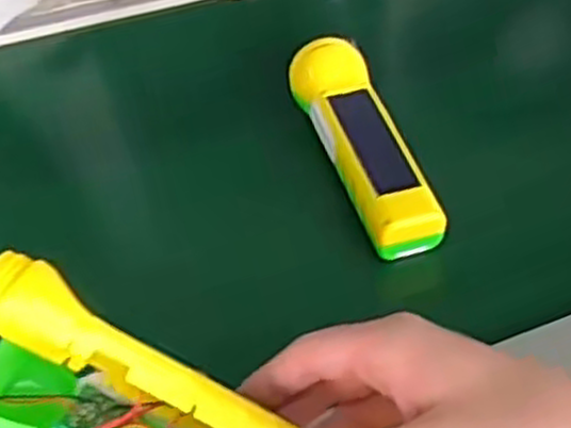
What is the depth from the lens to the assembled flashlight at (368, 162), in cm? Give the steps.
Opposite edges: (310, 42), (420, 254)
Real size parallel to the image plane ≈ 14.9 cm
Size in the image = sqrt((420 - 310)^2 + (254 - 42)^2) = 239 px
Focal length ≈ 820 px
Depth = focal length * real size / size in the image = 820 * 14.9 / 239 = 51.1 cm
